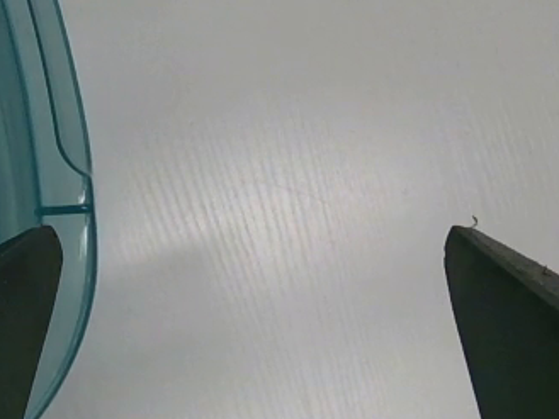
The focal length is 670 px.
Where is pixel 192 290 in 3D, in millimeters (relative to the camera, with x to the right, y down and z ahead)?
(-38, 35, 294)

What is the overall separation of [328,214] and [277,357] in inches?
2.70

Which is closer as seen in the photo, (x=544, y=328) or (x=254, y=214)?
(x=544, y=328)

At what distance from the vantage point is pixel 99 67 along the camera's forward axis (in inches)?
11.27

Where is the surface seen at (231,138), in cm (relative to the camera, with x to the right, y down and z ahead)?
(-2.2, -3.3, 30.1)

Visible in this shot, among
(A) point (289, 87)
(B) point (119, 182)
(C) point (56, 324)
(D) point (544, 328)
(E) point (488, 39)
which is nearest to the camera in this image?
(D) point (544, 328)

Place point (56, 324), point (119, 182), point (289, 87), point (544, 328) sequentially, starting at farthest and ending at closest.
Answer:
point (289, 87), point (119, 182), point (56, 324), point (544, 328)

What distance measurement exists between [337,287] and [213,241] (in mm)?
62

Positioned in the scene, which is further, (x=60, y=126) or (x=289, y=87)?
(x=289, y=87)

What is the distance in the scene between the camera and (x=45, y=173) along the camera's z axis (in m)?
0.200

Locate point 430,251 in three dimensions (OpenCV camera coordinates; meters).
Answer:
(0.073, 0.020, 0.326)

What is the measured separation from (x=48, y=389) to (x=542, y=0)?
30.7 centimetres

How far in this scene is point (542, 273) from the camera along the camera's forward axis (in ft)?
0.377

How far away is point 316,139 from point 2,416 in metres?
0.216

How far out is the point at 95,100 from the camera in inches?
11.23

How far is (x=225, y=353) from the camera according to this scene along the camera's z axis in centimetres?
29.7

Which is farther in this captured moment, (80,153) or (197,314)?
(197,314)

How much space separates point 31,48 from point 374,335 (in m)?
0.199

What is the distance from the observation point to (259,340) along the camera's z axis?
0.301m

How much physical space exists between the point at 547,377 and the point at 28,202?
0.166m

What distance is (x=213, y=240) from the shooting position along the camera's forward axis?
29.7 cm

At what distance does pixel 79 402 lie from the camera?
0.914 feet

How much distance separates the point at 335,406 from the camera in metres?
0.310
